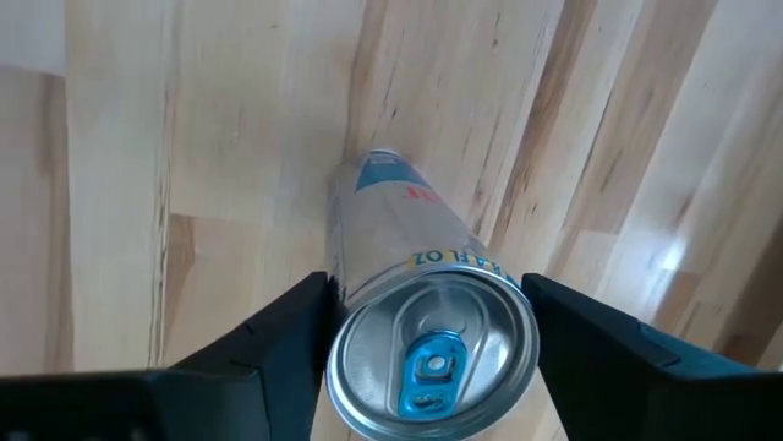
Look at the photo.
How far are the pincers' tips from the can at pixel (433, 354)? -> 23 mm
